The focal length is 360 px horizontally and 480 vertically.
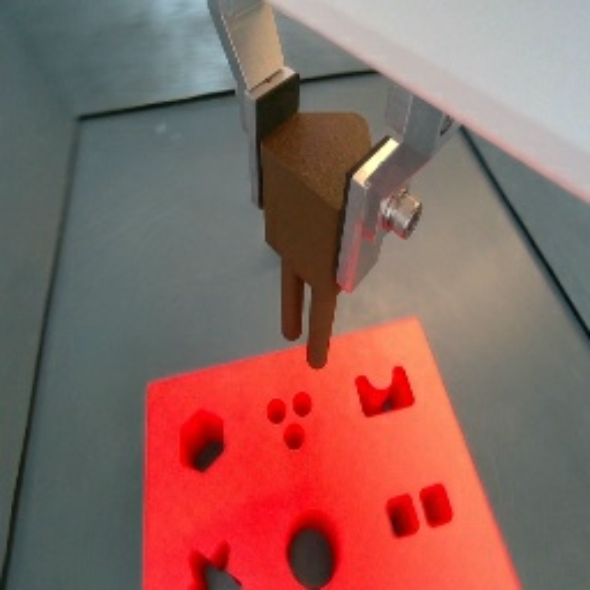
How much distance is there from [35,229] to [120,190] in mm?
102

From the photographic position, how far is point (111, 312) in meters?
0.38

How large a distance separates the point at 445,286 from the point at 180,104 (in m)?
0.42

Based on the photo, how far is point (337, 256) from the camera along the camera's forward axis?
12.8 centimetres

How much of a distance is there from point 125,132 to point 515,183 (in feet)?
1.70

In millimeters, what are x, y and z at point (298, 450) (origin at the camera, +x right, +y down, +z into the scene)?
(7, 83, 260)

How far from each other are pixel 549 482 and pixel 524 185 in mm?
262

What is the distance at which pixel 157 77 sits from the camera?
0.53 m

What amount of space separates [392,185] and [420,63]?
3.7 cm

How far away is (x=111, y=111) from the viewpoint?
53.3 centimetres

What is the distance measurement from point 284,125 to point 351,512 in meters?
0.19

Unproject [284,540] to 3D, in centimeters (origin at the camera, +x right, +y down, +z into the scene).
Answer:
(-0.2, 11.9, 23.4)

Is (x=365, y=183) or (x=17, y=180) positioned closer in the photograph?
(x=365, y=183)

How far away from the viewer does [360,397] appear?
30.4 centimetres

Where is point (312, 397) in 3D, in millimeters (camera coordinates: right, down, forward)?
(19, 58, 278)

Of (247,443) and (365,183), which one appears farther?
(247,443)

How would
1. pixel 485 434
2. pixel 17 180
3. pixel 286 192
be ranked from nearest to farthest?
pixel 286 192, pixel 485 434, pixel 17 180

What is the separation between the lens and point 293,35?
53.6 centimetres

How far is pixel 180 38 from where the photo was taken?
1.705 feet

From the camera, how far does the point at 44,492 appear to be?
295 millimetres

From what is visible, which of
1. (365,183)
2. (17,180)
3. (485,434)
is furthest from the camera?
(17,180)

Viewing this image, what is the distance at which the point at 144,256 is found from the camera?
408 millimetres
